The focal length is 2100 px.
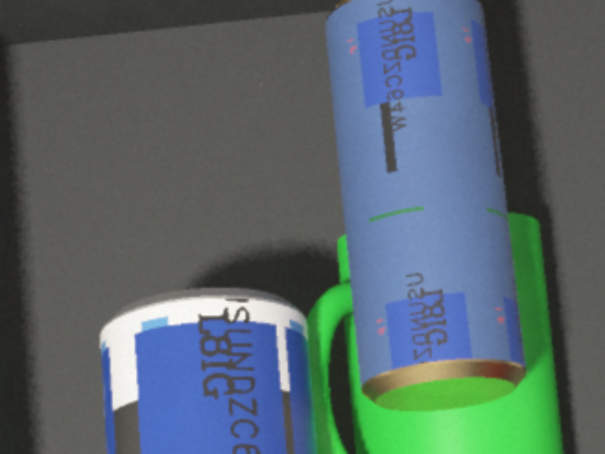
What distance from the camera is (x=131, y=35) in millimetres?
811

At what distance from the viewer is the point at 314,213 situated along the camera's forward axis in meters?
0.790

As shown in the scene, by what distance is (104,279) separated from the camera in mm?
794

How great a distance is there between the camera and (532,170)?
0.784 meters

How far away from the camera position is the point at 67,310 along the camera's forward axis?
0.793m
